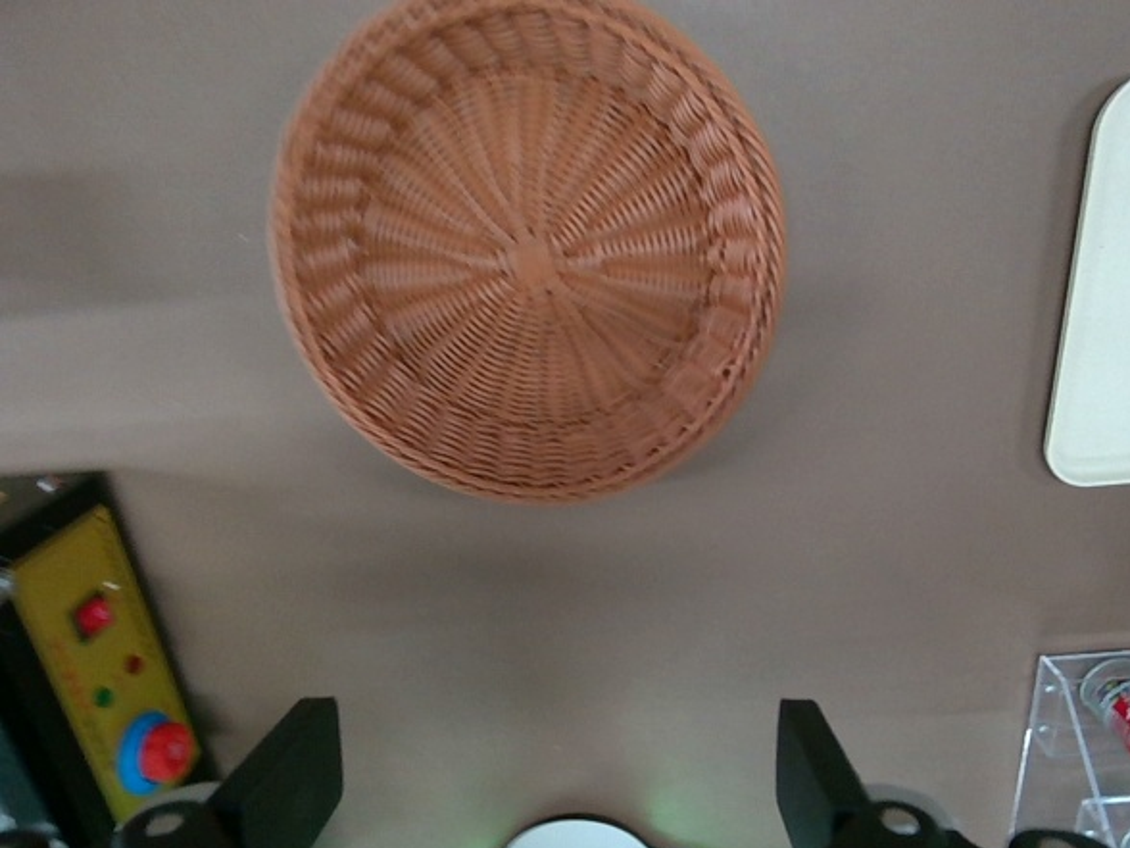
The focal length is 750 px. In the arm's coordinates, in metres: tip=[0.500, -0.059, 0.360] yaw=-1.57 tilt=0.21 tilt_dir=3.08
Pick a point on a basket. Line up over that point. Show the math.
Basket: at (527, 220)
Spot straight below the gripper: (604, 355)
Error right in the image ≈ -0.046 m
Error up in the image ≈ 0.085 m
Image right, in the arm's axes = (cos(yaw), sin(yaw)) = (cos(-1.57), sin(-1.57)) = (0.001, -1.000)
Image up, in the arm's axes = (-sin(yaw), cos(yaw)) = (1.000, 0.001)
Move = error right × image right + error up × image up = -0.046 × (0.001, -1.000) + 0.085 × (1.000, 0.001) = (0.085, 0.046) m
Target = tip + move = (0.500, -0.059) + (0.085, 0.046) = (0.585, -0.013) m
Distance to move = √(0.085² + 0.046²) = 0.097 m
Lined up before the move (within 0.02 m)? 0.097 ≥ 0.02, so no
